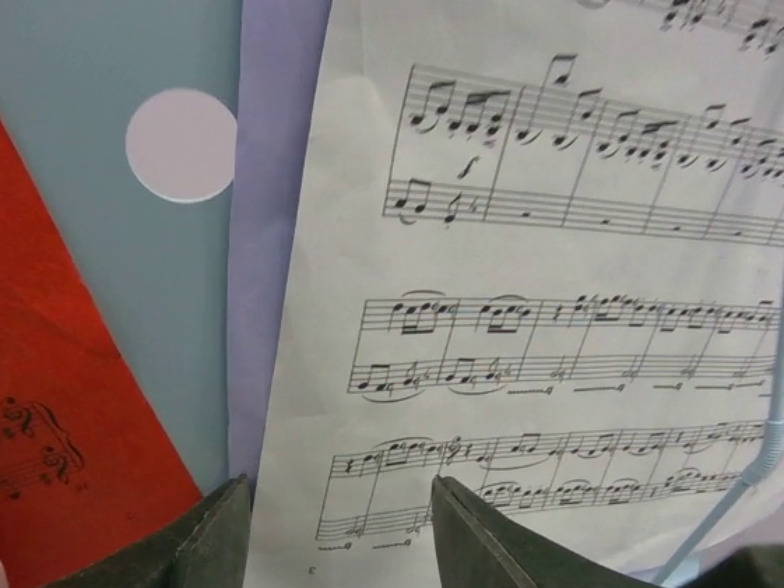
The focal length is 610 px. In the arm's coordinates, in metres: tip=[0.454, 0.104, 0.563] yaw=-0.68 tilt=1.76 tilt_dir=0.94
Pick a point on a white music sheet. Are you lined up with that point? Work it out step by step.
White music sheet: at (530, 319)
Spot straight below the gripper: (340, 490)
Error right in the picture ≈ 0.034 m
Error up in the picture ≈ 0.016 m
Picture right, in the arm's axes = (cos(yaw), sin(yaw)) = (cos(-0.68), sin(-0.68)) = (0.778, -0.629)
Picture up, in the arm's axes = (-sin(yaw), cos(yaw)) = (0.629, 0.778)
Move = error right × picture right + error up × picture up = 0.034 × (0.778, -0.629) + 0.016 × (0.629, 0.778) = (0.037, -0.009) m
Goal = tip + move = (0.454, 0.104) + (0.037, -0.009) = (0.491, 0.095) m
Distance to move = √(0.037² + (-0.009)²) = 0.038 m
Lined up (within 0.02 m)? 0.038 ≥ 0.02, so no
